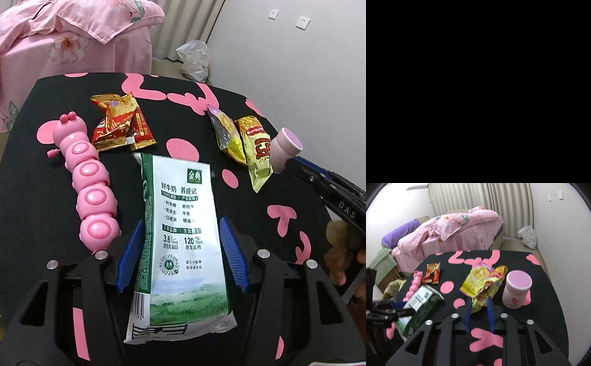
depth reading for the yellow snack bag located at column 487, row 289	6.5 inches
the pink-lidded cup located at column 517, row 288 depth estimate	5.1 inches
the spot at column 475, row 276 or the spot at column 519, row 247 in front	the spot at column 475, row 276
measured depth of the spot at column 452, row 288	8.9 inches
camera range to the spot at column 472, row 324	6.0 inches
